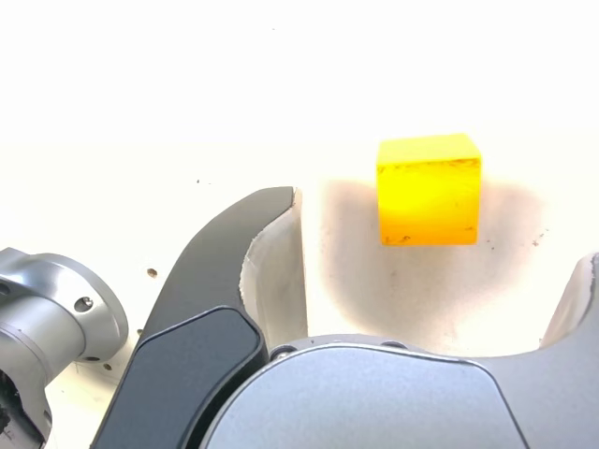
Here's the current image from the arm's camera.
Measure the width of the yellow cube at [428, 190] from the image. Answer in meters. approx. 0.040 m
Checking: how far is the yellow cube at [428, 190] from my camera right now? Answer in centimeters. approx. 15.0 cm
